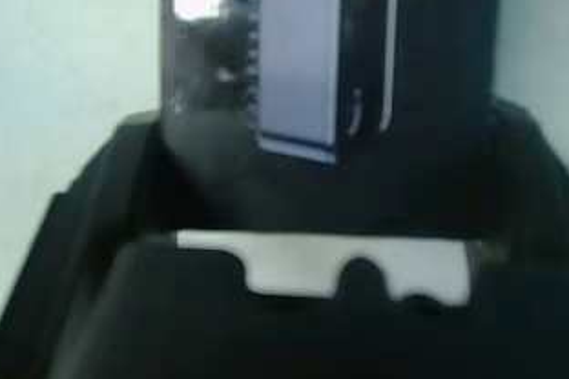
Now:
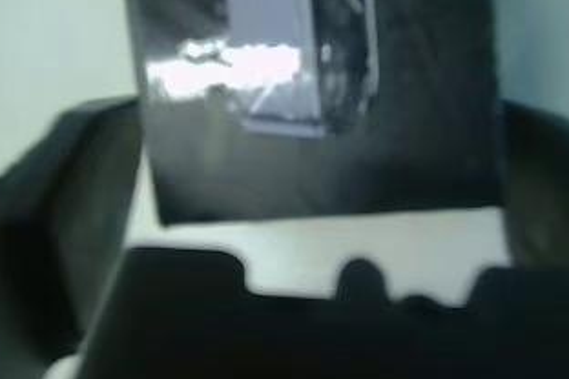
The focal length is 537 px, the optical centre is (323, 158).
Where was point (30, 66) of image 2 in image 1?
[56, 86]
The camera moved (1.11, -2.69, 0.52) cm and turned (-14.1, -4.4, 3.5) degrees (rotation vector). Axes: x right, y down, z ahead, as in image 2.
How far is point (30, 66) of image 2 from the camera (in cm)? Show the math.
Match in image 1: (56, 86)
Lens distortion: small
With the camera's turn undone = (56, 86) rotated by (14.1, 4.4, -3.5) degrees = (83, -35)
Disparity in y = -35 - 66 = -101 px
Pixels from centre = -35 - 158 = -193 px
Depth = (focal length * move down - pixels from centre * move ahead) / disparity = (537 * (-2.69) - (-193) * 0.52) / (-101) = (-1444.53 - (-100.36)) / (-101) = -1344.17 / (-101) = 13.3 cm
